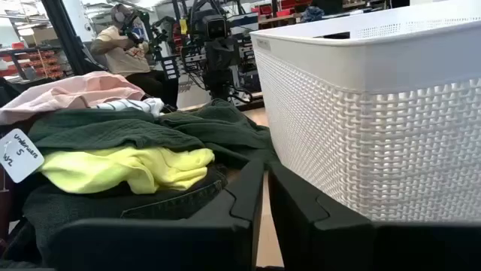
### If you guide a person facing the camera toward the pink garment at 109,83 by clock directions, with 12 straight ahead, is it closer to 3 o'clock or 9 o'clock?
3 o'clock

### Suppose a grasp at the current spot misses the paper tag at 22,159. Seen from the camera, which side of the paper tag at 22,159 did the empty grasp land on, right or left?
right

